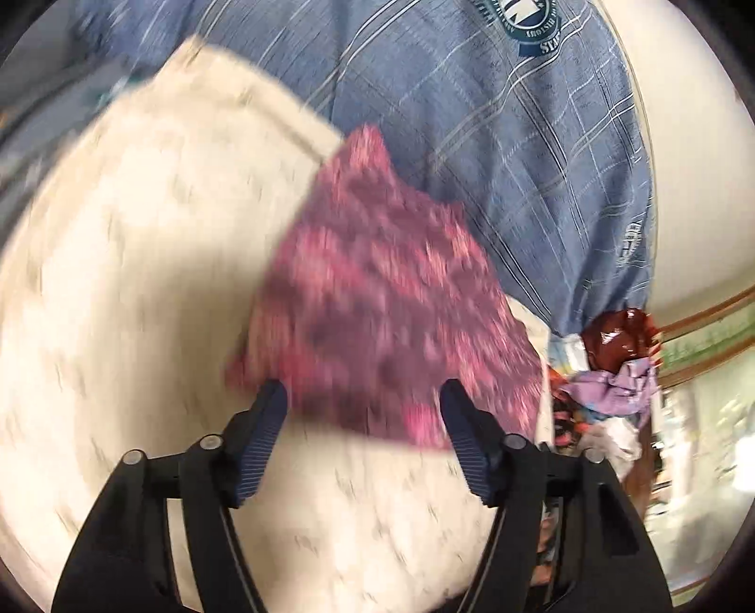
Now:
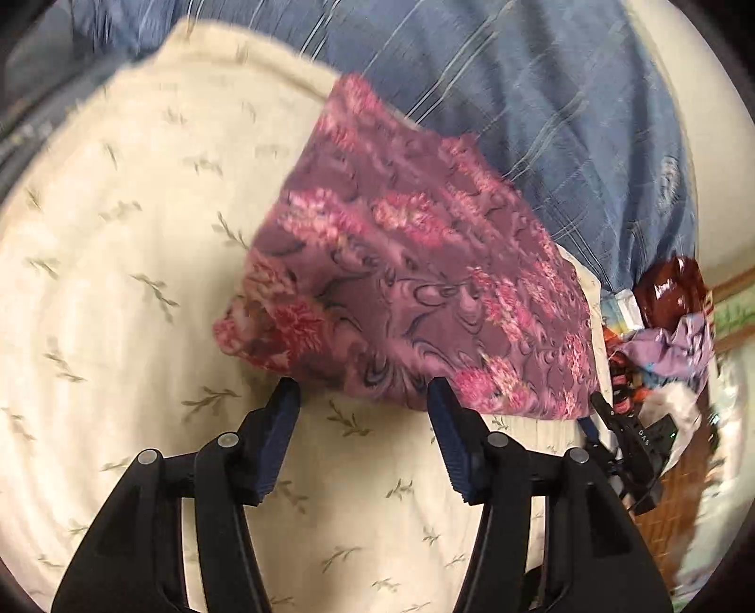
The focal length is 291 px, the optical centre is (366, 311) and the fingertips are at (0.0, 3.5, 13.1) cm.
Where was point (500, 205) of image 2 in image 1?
[468, 270]
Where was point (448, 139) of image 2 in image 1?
[438, 204]
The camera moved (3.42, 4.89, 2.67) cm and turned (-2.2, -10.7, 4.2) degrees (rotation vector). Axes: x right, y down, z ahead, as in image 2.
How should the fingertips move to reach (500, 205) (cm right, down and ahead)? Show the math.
In image 1: (468, 270)
Lens distortion: too large to triangulate
Depth by eye ≈ 26.8 cm
Right of the camera ≈ 14.1 cm
Down from the camera ≈ -11.1 cm
From the fingertips = (right, down, depth) - fingertips = (14.1, -11.1, 26.8) - (0.0, 3.5, 13.1) = (14.1, -14.6, 13.7) cm
Would the fingertips close on that exact spot? no
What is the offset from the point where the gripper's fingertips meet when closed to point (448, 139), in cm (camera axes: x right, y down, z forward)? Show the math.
In image 1: (438, 204)
Lens distortion: too large to triangulate
Depth by eye ≈ 24.5 cm
Right of the camera ≈ 8.3 cm
Down from the camera ≈ -17.1 cm
From the fingertips = (right, down, depth) - fingertips = (8.3, -17.1, 24.5) - (0.0, 3.5, 13.1) = (8.3, -20.6, 11.4) cm
Would the fingertips close on that exact spot? no
